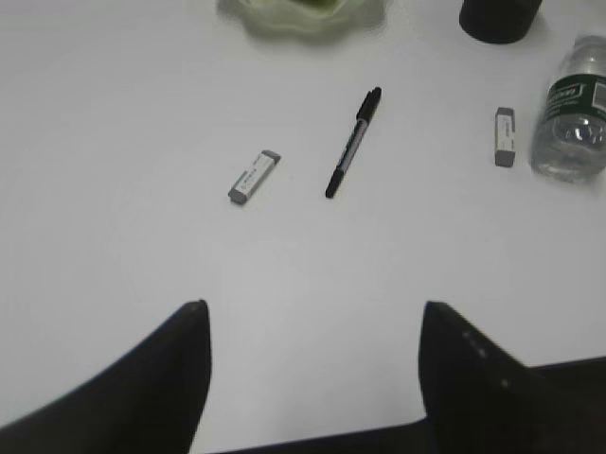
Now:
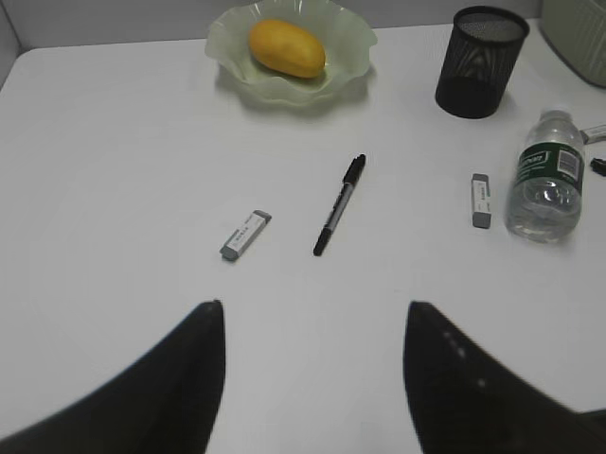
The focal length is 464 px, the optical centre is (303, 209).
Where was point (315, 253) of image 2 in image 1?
[327, 196]
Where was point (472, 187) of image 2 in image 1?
[496, 123]
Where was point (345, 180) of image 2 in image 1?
[358, 116]
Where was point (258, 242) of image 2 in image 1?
[267, 184]
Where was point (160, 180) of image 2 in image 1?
[163, 117]
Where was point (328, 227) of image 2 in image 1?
[340, 168]
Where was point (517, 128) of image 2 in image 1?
[548, 55]
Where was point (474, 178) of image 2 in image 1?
[499, 112]
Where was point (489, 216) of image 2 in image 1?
[512, 154]
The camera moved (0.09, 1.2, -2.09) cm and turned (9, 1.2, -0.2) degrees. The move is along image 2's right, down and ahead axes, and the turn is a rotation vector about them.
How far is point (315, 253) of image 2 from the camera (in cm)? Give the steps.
Same point in image 1: (327, 196)
Lens distortion: small
With the camera's turn undone = (327, 196) rotated by (-9, -1.2, 0.2) degrees = (317, 269)
Parallax in y = 269 - 253 = 16 px
Pixels from centre = 269 - 209 = 60 px
Depth = (focal length × move down - pixels from centre × move ahead) / parallax = (464 × 1.2 - 60 × (-2.09)) / 16 = (556.8 - (-125.4)) / 16 = 682.2 / 16 = 42.6 cm
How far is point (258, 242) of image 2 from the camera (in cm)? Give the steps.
Same point in image 1: (267, 184)
Lens distortion: small
With the camera's turn undone = (267, 184) rotated by (-9, -1.2, 0.2) degrees = (257, 257)
Parallax in y = 257 - 242 = 15 px
Pixels from centre = 257 - 209 = 48 px
Depth = (focal length × move down - pixels from centre × move ahead) / parallax = (464 × 1.2 - 48 × (-2.09)) / 15 = (556.8 - (-100.32)) / 15 = 657.12 / 15 = 43.8 cm
